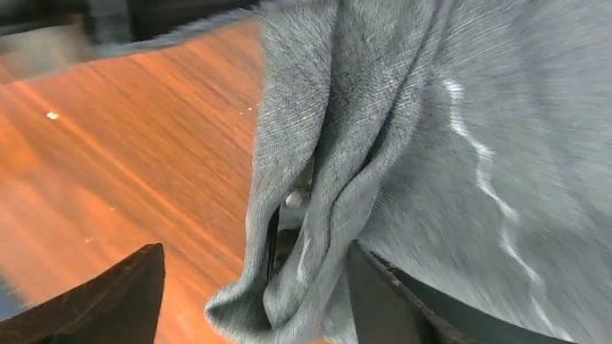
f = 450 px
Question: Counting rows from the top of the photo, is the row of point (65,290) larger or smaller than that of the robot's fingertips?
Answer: Larger

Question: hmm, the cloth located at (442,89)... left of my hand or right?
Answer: Right

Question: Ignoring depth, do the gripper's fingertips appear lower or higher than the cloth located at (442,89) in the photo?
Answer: Lower

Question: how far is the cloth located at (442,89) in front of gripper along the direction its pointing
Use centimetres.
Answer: 3.9 centimetres

